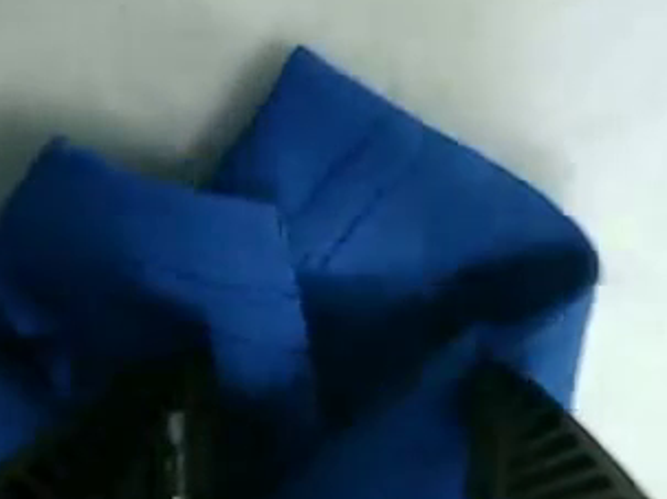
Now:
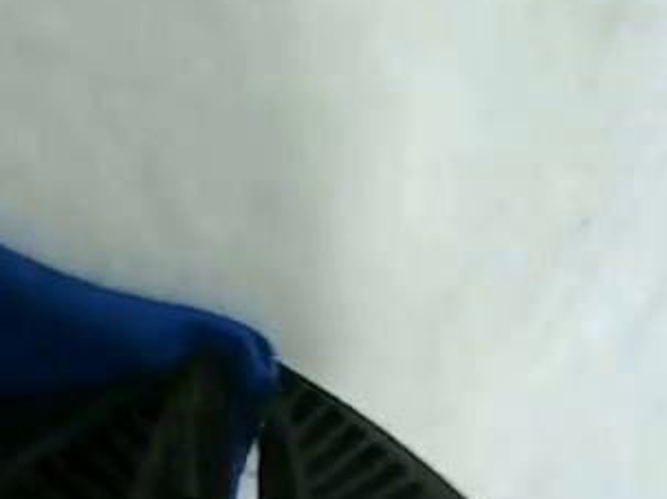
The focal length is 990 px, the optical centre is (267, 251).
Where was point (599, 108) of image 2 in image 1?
out of view
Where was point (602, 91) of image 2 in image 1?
out of view
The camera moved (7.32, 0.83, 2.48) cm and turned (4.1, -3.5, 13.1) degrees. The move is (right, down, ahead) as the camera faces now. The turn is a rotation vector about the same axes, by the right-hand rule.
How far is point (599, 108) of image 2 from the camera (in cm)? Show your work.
Match in image 1: out of view, so can't triangulate
Depth by eye ≈ 11.5 cm
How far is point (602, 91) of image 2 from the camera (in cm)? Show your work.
Match in image 1: out of view, so can't triangulate
Depth by eye ≈ 11.4 cm
